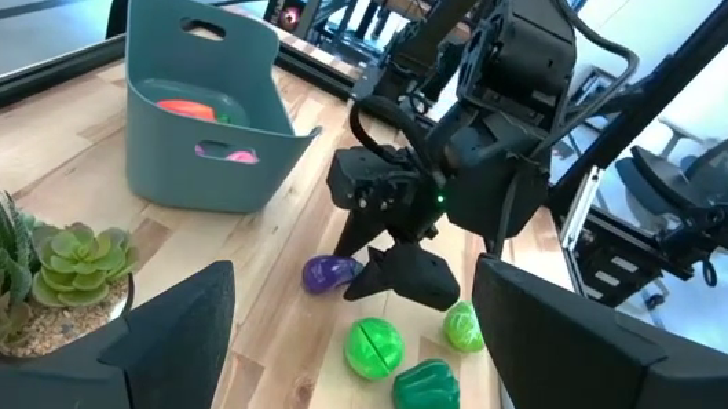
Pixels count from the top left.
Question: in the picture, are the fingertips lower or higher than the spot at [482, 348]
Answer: higher

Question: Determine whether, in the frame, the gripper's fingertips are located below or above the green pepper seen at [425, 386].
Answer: above

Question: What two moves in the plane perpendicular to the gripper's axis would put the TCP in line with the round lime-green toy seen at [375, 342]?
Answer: 1.7 inches right, 7.1 inches down

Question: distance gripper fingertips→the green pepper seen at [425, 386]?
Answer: ~11.8 inches

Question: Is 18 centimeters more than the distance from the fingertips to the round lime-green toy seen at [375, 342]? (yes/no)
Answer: no

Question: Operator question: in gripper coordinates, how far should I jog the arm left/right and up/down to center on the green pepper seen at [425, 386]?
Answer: 3.3 inches right, 8.4 inches down

